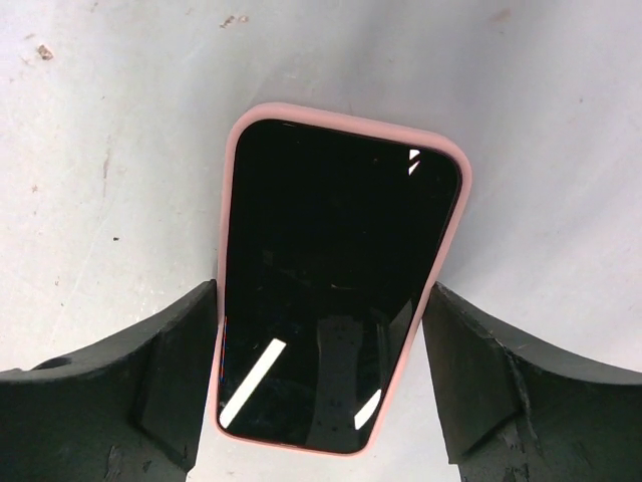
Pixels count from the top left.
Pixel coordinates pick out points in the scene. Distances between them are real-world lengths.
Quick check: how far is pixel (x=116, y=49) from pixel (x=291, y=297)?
3.7 in

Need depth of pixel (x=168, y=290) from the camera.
6.2 in

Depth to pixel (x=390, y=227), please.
5.0 in

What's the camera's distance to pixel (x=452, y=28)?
4.3 in

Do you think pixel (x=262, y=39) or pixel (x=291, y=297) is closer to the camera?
pixel (x=262, y=39)

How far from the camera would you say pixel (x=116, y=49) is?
4.5 in

